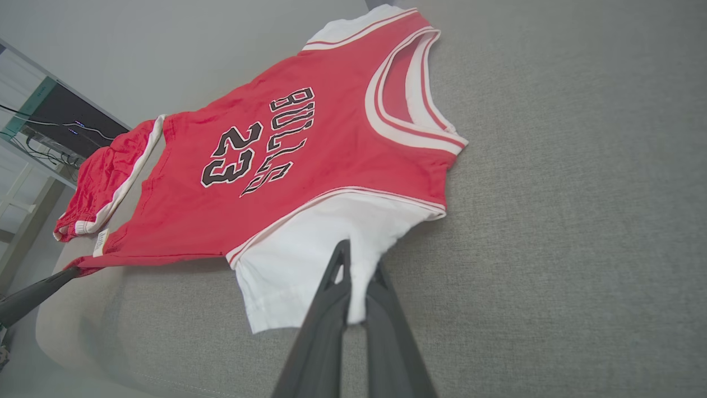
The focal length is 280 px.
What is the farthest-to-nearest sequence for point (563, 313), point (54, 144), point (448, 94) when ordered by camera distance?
point (54, 144)
point (448, 94)
point (563, 313)

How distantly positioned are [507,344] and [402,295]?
0.063 meters

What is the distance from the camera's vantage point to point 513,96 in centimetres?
21.0

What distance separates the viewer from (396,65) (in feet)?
0.918

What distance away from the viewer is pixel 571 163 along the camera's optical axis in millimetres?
170

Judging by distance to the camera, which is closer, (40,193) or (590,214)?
(590,214)

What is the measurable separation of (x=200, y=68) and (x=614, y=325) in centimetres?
95.1

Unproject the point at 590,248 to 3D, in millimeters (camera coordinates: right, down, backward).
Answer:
(129, 27, -146)

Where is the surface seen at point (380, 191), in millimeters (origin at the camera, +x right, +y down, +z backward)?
(19, -5, -198)

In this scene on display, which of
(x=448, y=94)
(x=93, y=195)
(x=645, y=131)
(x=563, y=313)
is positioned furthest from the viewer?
(x=93, y=195)

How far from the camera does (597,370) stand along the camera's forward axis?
12.0cm

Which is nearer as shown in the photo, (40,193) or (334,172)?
(334,172)

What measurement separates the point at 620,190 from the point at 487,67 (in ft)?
0.456

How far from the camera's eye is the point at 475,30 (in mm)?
270

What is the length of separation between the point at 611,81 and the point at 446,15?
0.183 m

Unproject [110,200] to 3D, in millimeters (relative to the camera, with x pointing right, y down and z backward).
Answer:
(-391, 1, -430)

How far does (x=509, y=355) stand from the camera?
13.8 centimetres

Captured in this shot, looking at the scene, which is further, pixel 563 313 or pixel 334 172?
pixel 334 172

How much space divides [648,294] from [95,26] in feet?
3.627

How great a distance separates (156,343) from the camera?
0.252 metres

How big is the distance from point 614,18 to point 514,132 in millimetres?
129

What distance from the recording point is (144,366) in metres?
0.251

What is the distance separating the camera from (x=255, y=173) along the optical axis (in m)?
0.289
